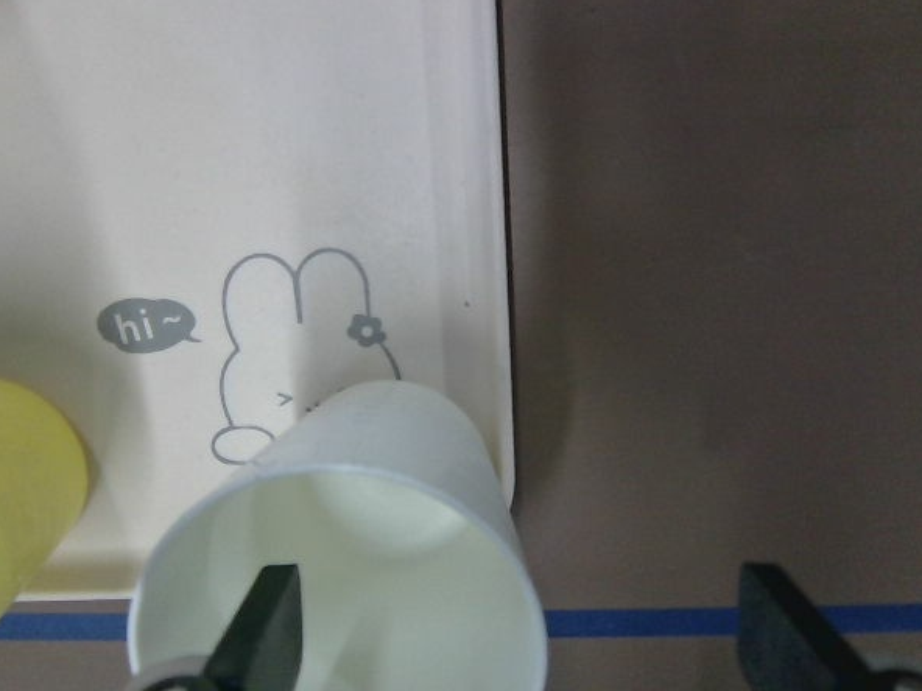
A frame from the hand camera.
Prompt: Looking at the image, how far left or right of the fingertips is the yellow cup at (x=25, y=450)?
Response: Left: 13 cm.

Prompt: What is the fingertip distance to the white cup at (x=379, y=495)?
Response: 7 cm.

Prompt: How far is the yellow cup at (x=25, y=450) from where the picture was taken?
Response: 19 cm.

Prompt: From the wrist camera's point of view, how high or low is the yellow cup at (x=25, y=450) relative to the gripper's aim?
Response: Up: 2 cm.

